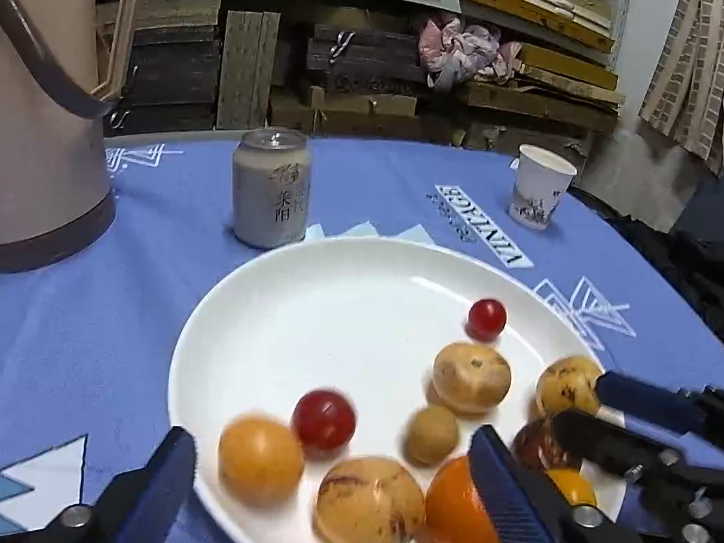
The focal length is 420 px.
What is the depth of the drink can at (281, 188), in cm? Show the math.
Actual size ≈ 6.3 cm
Endpoints: (231, 188), (310, 189)
Size in pixels = sqrt((310 - 231)^2 + (189 - 188)^2) = 79 px
Distance = focal length * actual size / size in pixels = 420 * 6.3 / 79 = 33.5 cm
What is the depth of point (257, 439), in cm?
15.8
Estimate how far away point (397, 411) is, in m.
0.229
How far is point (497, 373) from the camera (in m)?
0.215
